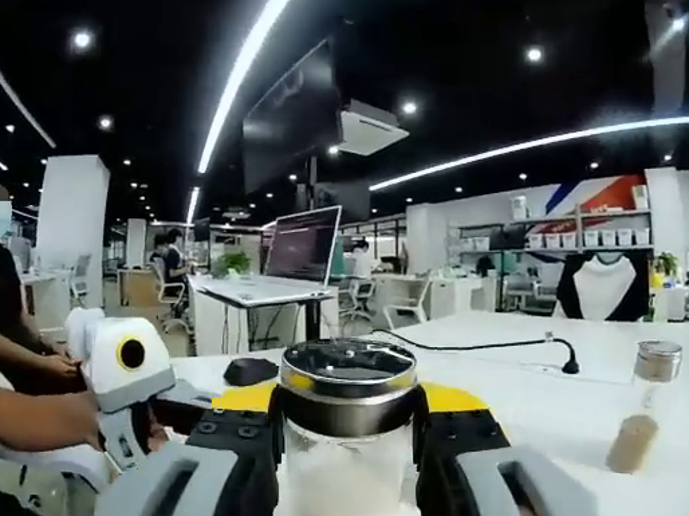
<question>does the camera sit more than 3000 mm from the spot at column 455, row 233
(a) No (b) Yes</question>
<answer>b</answer>
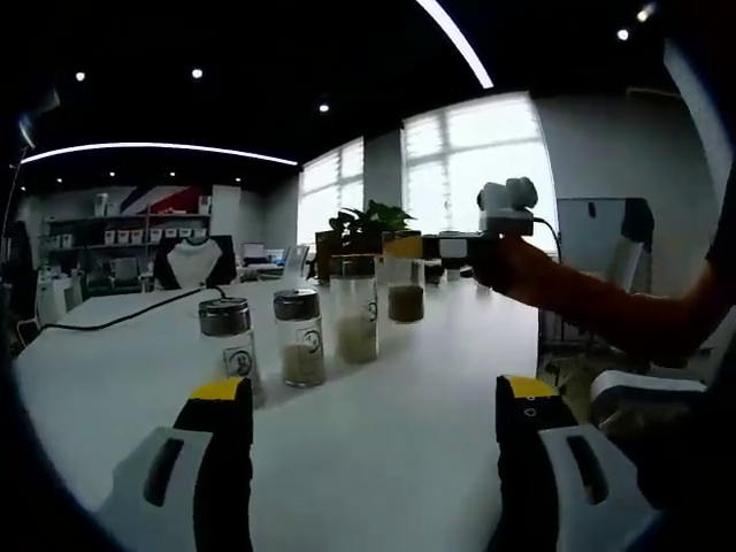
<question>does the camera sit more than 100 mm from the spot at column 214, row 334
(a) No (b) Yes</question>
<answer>b</answer>
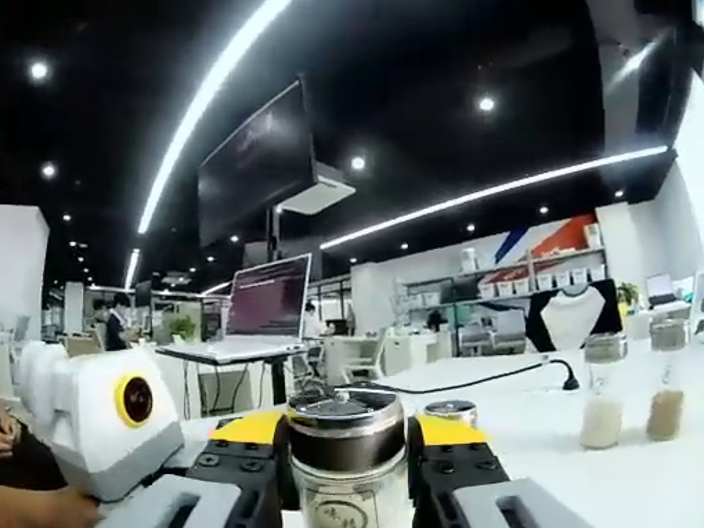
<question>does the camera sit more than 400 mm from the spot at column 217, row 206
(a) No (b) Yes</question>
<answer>b</answer>
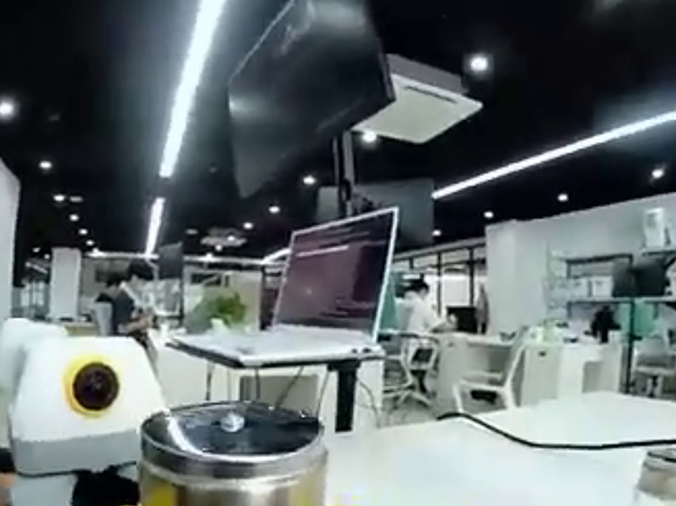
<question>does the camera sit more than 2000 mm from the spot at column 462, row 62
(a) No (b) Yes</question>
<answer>b</answer>
